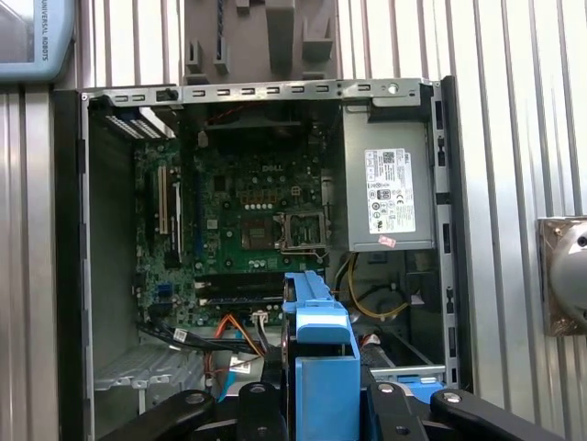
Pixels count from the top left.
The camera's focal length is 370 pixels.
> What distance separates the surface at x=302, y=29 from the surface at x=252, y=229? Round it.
28 centimeters
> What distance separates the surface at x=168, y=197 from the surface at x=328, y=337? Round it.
39 centimeters
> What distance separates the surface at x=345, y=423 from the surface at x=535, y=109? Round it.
55 centimeters
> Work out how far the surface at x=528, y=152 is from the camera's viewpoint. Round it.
50 centimeters
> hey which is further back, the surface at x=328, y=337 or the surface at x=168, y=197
The surface at x=168, y=197
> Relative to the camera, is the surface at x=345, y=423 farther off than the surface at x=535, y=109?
No
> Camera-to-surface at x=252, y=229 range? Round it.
47 centimeters
